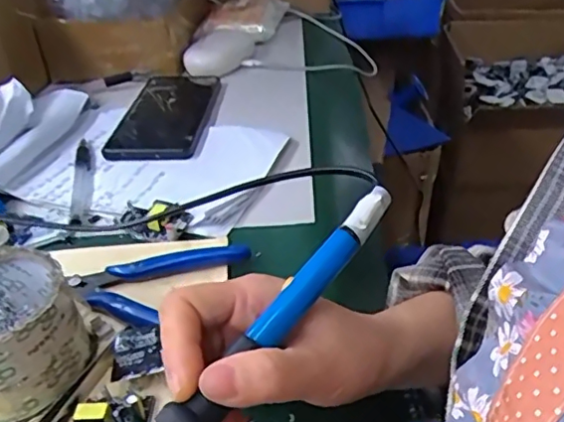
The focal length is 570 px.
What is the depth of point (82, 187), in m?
0.46
